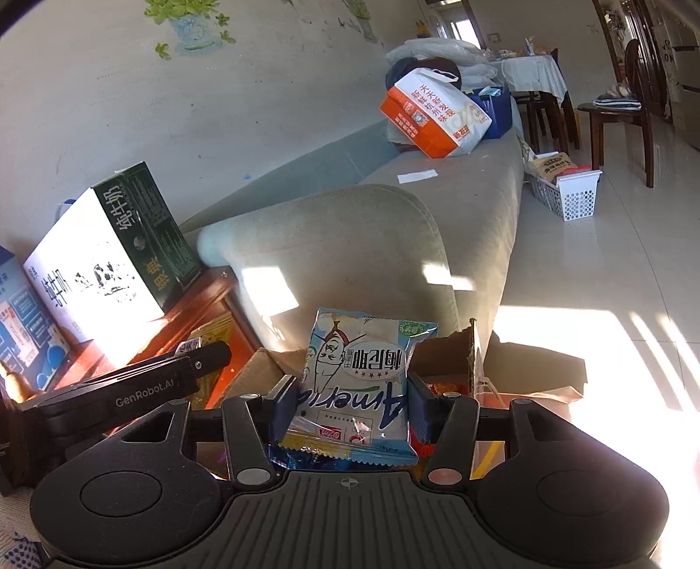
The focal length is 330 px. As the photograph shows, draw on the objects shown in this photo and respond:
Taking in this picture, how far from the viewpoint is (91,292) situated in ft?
1.245

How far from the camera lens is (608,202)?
1116 mm

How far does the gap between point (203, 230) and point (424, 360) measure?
370mm

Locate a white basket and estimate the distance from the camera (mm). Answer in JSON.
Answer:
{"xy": [569, 197], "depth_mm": 1046}

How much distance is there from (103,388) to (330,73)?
1.520 m

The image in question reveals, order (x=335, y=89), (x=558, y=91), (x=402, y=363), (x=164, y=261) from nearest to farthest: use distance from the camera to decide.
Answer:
(x=402, y=363) → (x=164, y=261) → (x=335, y=89) → (x=558, y=91)

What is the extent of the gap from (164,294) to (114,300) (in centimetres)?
9.1

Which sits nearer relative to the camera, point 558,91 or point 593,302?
point 593,302

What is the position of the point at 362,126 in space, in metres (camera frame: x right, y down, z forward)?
(0.053, -0.840, 1.390)

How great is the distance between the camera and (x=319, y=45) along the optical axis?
1.116 metres

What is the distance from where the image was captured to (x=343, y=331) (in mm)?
139

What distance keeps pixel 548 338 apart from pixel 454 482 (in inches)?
32.68

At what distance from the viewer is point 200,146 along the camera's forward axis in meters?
0.776

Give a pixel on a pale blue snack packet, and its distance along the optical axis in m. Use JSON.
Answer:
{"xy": [359, 381], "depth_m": 0.126}

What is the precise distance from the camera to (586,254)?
36.16 inches

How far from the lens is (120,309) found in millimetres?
387

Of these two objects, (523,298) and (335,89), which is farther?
(335,89)

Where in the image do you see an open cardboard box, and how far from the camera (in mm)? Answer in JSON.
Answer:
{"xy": [451, 355], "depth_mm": 334}

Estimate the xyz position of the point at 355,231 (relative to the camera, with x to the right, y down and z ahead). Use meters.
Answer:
(0.004, -0.069, 0.309)

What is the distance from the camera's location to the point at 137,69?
0.561m
